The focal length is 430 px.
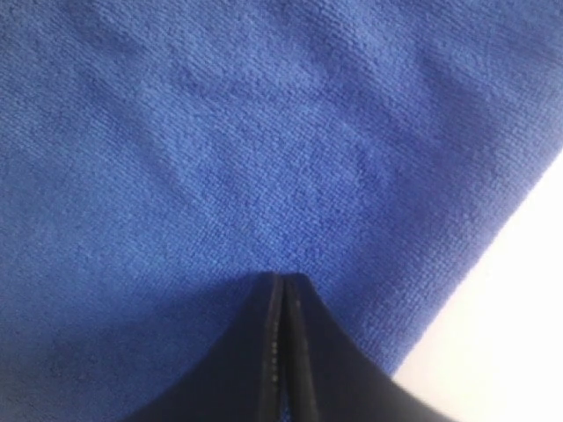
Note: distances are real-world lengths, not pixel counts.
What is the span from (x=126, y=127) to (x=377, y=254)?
79 millimetres

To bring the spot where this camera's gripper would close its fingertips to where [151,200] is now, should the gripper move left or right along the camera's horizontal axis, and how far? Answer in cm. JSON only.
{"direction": "left", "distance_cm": 3.6}

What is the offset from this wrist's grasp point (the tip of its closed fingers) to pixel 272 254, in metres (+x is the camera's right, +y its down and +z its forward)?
(-0.002, -0.015, 0.001)

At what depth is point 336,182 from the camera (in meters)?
0.12

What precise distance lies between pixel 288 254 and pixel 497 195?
0.06 m

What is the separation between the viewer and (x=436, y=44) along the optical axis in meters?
0.12

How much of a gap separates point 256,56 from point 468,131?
60 millimetres

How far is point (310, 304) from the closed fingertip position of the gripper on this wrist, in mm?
25

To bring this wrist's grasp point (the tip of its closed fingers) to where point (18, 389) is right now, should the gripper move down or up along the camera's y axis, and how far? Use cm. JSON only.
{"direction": "down", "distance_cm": 2.7}

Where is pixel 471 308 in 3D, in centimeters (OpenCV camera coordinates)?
(5.4, 3.3, 12.4)

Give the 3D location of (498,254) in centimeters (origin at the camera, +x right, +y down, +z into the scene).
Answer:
(6.1, 1.7, 12.2)

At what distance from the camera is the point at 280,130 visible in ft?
0.40

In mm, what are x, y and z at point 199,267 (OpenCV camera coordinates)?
(-23, 21, 123)

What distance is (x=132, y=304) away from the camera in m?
0.12

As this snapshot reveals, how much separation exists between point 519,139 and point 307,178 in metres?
0.06

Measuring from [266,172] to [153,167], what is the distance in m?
0.03

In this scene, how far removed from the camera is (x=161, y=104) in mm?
122

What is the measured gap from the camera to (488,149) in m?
0.11

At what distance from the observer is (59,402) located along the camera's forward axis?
129 mm

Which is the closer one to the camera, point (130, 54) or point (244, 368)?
point (244, 368)

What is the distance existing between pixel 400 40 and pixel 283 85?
3.3 cm

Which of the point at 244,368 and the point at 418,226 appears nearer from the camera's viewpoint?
the point at 244,368

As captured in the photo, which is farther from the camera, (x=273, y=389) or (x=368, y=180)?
(x=368, y=180)

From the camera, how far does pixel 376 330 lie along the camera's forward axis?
11.5cm

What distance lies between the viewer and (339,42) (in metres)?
0.12
